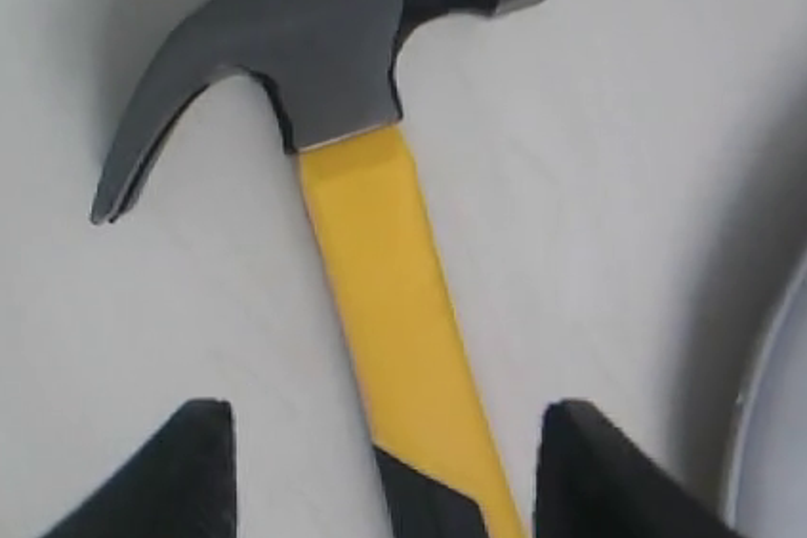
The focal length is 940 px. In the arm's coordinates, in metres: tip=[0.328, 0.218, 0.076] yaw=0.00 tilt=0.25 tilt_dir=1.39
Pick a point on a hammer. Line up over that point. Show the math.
Hammer: at (388, 304)
Where the gripper would land: (358, 316)
Offset right in the picture ≈ 0.006 m
Offset up in the picture ≈ 0.002 m
Picture right, in the arm's axes = (cos(yaw), sin(yaw)) = (cos(0.00), sin(0.00)) = (1.000, 0.000)
Picture up, in the arm's axes = (-sin(yaw), cos(yaw)) = (0.000, 1.000)
Move = offset right × picture right + offset up × picture up = 0.006 × (1.000, 0.000) + 0.002 × (0.000, 1.000) = (0.006, 0.002) m
Goal = tip + move = (0.328, 0.218) + (0.006, 0.002) = (0.334, 0.220) m
Length of the move = √(0.006² + 0.002²) = 0.006 m
Lined up already (within 0.02 m)? 0.006 < 0.02, so yes
